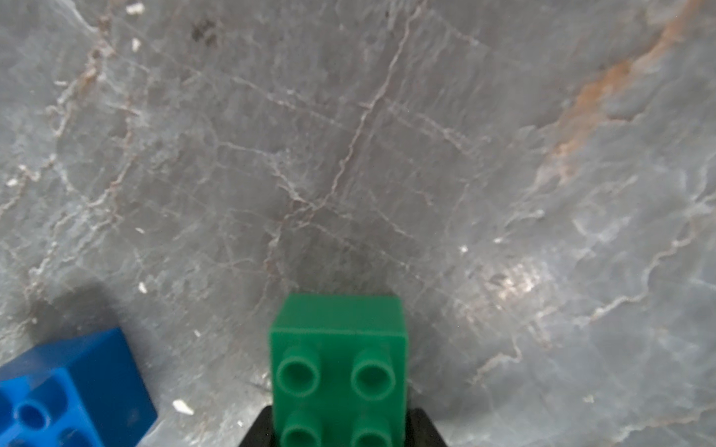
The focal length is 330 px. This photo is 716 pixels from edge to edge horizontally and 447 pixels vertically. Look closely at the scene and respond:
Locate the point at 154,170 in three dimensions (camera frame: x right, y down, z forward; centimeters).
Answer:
(-5.4, -1.3, 8.7)

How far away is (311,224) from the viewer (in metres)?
0.088

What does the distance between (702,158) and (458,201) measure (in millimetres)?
56

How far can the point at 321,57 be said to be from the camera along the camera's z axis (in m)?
0.079

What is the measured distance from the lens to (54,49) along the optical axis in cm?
8.1

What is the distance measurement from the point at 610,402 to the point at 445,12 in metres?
0.106

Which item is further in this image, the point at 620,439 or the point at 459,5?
the point at 620,439

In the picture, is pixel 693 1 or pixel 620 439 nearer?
pixel 693 1

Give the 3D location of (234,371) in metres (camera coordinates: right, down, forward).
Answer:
(-0.037, 0.042, 0.099)

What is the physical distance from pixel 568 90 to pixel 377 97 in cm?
4.4

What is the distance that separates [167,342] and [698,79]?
0.148 m

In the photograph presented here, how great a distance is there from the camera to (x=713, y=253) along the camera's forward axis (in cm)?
8.5

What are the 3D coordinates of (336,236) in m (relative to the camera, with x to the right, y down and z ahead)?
(-0.006, 0.003, 0.088)

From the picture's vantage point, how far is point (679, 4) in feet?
0.245

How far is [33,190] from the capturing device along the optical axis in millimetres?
89

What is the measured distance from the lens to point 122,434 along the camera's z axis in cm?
9.0

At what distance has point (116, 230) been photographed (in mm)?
91

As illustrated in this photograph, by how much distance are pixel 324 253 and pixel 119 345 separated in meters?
0.067

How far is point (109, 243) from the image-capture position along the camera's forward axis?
9.1cm
